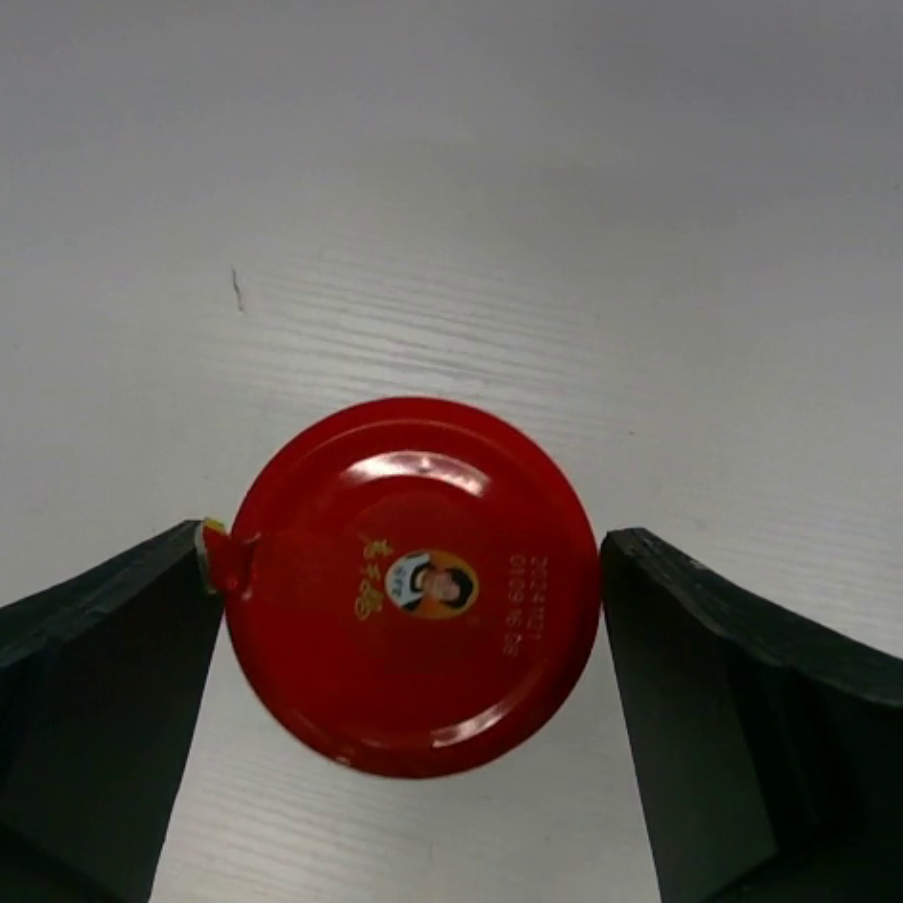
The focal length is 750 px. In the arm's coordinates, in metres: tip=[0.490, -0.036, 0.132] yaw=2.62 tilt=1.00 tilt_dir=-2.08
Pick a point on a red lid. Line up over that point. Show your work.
Red lid: pixel (404, 569)
Where the gripper would land: (409, 541)
Offset right in the image ~ 0.000 m
Offset up in the image ~ -0.004 m
Image right, in the arm's axes = (cos(yaw), sin(yaw)) = (cos(2.62), sin(2.62)) = (-0.867, 0.498)
Image up, in the arm's axes = (-sin(yaw), cos(yaw)) = (-0.498, -0.867)
Move = offset right * image right + offset up * image up = 0.000 * (-0.867, 0.498) + (-0.004) * (-0.498, -0.867) = (0.002, 0.003) m
New position = tip + move = (0.490, -0.036) + (0.002, 0.003) = (0.492, -0.033) m
Length of the move = sqrt(0.002**2 + 0.003**2) = 0.004 m
Lined up before the move (within 0.02 m)? 0.004 < 0.02, so yes
